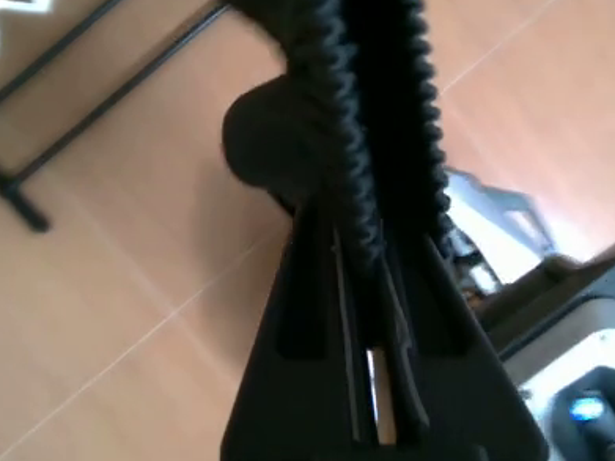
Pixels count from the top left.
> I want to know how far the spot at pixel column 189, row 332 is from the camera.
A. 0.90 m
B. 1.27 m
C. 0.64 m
B
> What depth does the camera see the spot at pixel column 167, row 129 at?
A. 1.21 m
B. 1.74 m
A
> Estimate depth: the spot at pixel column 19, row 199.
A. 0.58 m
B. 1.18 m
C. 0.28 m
B
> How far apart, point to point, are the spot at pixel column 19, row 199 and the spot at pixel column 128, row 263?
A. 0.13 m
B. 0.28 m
B
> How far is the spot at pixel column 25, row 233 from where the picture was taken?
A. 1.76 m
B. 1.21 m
B
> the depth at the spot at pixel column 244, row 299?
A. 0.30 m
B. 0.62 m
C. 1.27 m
C
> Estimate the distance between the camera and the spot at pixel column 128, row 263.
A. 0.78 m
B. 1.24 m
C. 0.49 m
B
